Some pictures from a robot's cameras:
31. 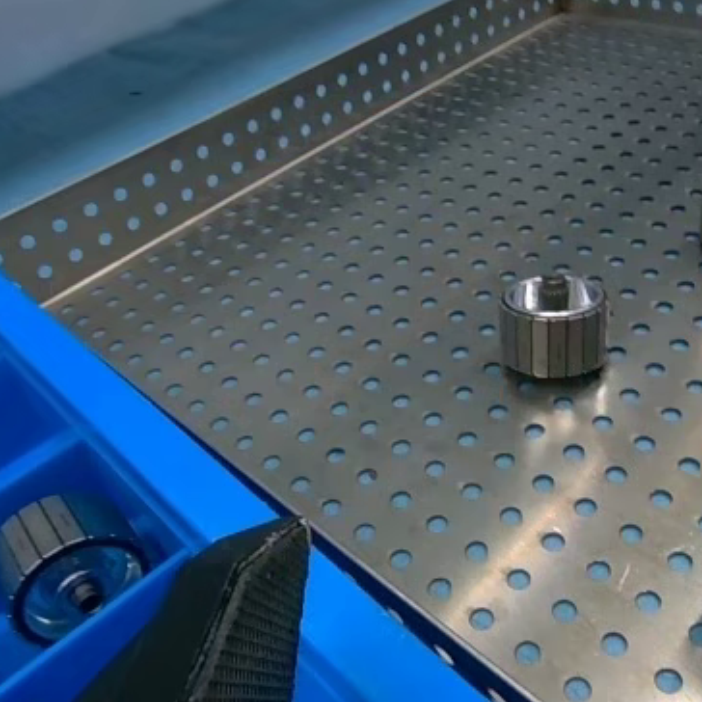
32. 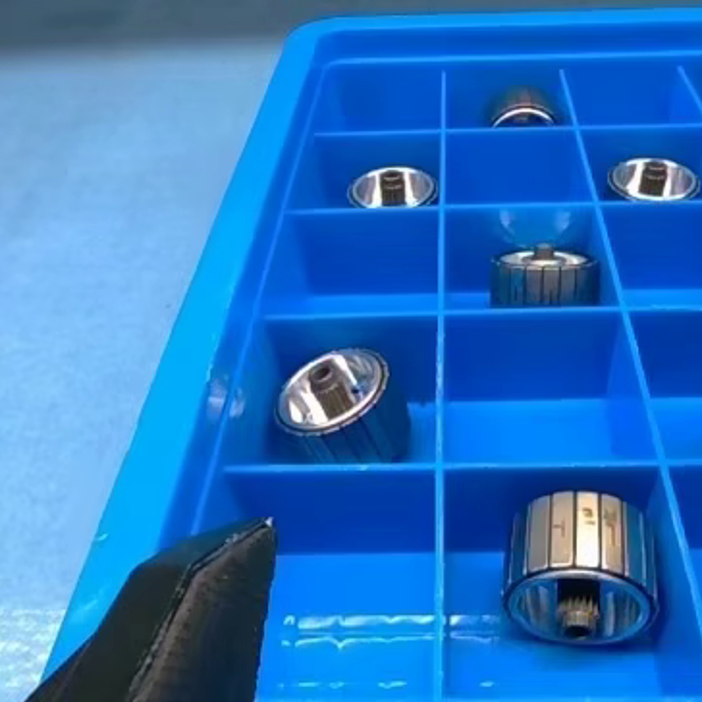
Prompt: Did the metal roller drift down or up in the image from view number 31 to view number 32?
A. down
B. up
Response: A.

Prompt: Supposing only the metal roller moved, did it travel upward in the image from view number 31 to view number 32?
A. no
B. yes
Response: A.

